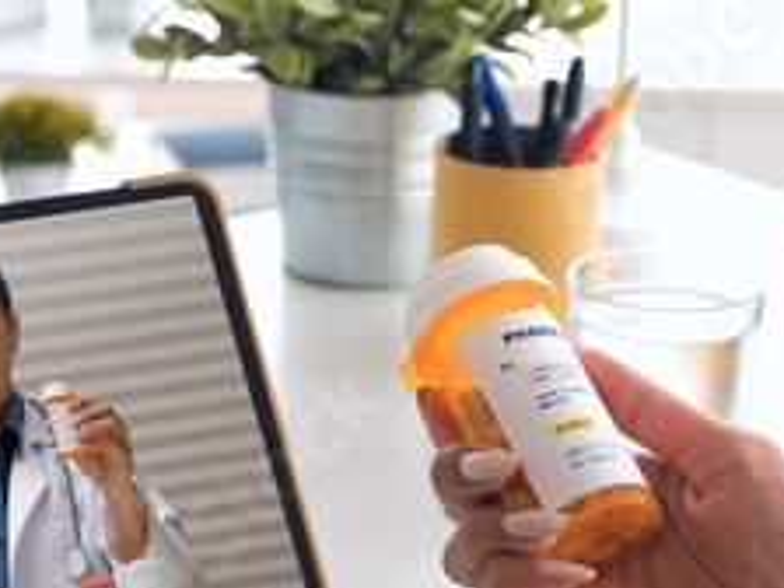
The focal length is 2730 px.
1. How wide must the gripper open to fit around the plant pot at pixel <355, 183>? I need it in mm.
89 mm
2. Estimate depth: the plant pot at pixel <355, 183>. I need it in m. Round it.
1.28 m
